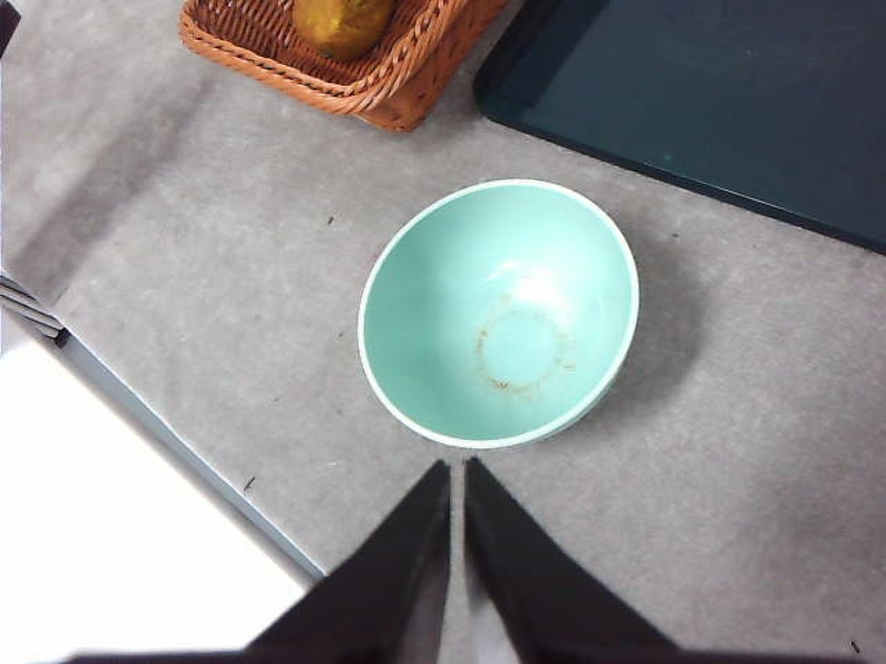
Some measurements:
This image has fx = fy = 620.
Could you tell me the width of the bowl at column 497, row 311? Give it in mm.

Approximately 125 mm.

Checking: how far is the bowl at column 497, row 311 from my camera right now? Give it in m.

Its depth is about 0.316 m.

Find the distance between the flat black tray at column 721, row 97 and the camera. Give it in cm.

I'd estimate 31.4 cm.

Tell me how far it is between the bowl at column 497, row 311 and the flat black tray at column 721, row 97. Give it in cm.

Somewhere around 15.5 cm.

